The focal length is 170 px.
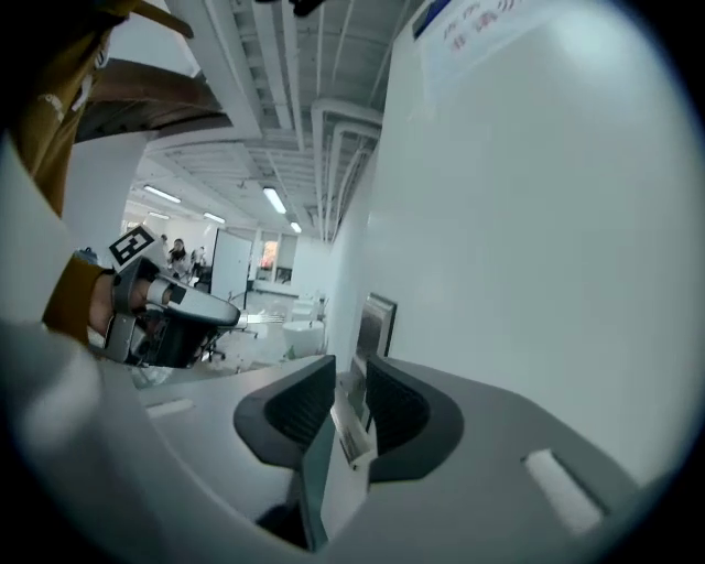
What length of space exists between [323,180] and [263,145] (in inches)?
32.12

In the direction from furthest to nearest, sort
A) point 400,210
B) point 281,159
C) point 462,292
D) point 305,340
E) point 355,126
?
point 305,340
point 281,159
point 355,126
point 400,210
point 462,292

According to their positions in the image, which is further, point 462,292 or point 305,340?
point 305,340

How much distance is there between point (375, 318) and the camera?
8.86 inches

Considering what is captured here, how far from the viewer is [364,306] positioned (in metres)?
0.263

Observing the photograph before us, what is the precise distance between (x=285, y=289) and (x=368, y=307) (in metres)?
4.706

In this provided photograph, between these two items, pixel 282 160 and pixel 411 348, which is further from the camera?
pixel 282 160

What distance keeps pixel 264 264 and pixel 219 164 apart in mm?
2882

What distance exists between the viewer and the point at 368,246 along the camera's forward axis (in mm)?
298

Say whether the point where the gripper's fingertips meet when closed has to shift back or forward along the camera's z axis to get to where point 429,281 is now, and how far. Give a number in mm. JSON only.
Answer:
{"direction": "forward", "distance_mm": 46}

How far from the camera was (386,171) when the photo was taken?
26.4 centimetres

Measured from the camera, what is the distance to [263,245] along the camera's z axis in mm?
4237

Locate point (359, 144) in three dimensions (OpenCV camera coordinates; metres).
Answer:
(0.052, -1.123, 1.190)

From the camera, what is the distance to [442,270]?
0.138 m

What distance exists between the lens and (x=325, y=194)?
2356 millimetres

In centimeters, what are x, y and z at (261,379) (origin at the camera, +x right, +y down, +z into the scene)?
(-4.4, 4.8, 6.6)

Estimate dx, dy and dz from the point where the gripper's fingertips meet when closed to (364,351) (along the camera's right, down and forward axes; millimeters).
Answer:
(23, 58, 131)

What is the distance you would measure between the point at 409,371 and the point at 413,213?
0.557ft

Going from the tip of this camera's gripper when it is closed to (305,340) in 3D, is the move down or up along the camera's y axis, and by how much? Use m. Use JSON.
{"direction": "down", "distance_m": 0.972}

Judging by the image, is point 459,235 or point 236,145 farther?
point 236,145

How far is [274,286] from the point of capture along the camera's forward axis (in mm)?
4486

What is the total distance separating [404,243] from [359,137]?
4.836ft

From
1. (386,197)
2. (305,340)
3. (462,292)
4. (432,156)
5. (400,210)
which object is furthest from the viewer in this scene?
(305,340)

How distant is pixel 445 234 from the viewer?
0.138 meters

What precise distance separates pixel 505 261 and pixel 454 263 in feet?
0.140

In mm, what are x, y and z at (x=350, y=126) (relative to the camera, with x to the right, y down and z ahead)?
(-20, -1134, 993)

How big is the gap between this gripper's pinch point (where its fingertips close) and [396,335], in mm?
104
